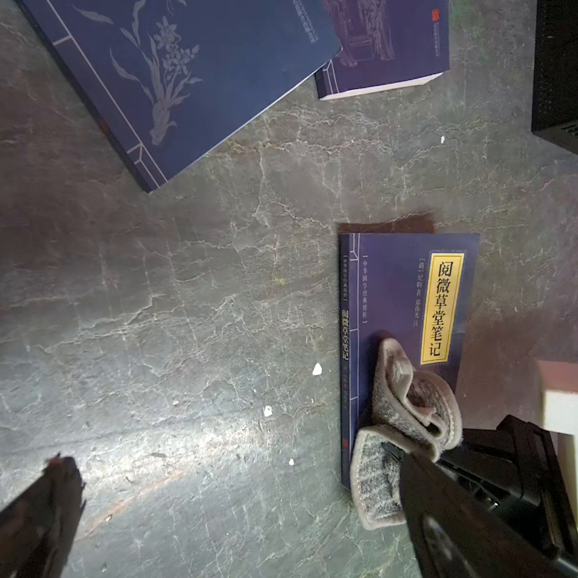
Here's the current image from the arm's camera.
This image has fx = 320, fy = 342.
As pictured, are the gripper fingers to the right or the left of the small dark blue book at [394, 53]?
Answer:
left
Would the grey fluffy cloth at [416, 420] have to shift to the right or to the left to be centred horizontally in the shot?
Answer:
left
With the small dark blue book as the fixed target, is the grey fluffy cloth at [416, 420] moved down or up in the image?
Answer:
up
